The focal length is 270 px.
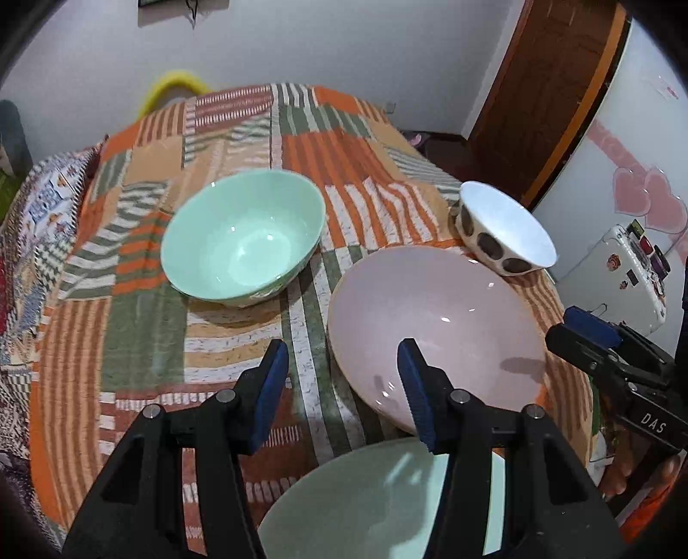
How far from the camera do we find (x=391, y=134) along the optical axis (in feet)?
1.72

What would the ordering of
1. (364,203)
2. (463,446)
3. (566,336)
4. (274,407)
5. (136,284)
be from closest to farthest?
1. (463,446)
2. (274,407)
3. (566,336)
4. (136,284)
5. (364,203)

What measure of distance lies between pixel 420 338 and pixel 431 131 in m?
2.13

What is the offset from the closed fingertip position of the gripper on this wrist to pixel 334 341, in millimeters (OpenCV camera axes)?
(-6, 0, 12)

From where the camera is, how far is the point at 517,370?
150mm

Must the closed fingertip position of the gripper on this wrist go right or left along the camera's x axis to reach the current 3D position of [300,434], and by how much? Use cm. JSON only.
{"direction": "left", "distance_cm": 2.9}

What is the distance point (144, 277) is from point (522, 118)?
2179 mm

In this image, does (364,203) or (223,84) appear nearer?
(364,203)

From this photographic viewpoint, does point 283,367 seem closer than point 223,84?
Yes

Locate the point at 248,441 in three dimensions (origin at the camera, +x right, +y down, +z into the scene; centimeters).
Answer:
(-2.7, 4.6, 6.1)

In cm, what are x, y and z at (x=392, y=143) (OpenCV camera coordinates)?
(9.9, -28.0, 49.4)

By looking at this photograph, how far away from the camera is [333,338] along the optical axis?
0.14 meters

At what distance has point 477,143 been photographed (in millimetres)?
1802

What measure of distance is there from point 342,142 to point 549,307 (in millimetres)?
389

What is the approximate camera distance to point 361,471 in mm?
133

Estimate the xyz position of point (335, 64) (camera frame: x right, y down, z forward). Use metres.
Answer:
(-0.052, -1.137, 1.070)

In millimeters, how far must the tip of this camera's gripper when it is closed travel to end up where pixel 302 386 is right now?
56

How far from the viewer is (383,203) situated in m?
0.28

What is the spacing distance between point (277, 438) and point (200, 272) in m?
0.15

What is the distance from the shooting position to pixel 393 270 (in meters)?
0.20

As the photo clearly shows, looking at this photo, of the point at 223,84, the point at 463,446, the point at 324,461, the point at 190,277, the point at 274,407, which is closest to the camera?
the point at 463,446

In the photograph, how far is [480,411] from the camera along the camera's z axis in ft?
0.21

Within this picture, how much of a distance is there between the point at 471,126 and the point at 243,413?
2.46 metres

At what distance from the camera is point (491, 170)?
1.77 metres

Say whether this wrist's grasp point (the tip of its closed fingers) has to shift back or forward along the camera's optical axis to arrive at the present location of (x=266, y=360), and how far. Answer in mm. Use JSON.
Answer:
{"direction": "back", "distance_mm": 34}

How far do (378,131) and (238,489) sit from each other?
0.59 metres

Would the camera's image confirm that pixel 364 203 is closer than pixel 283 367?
No
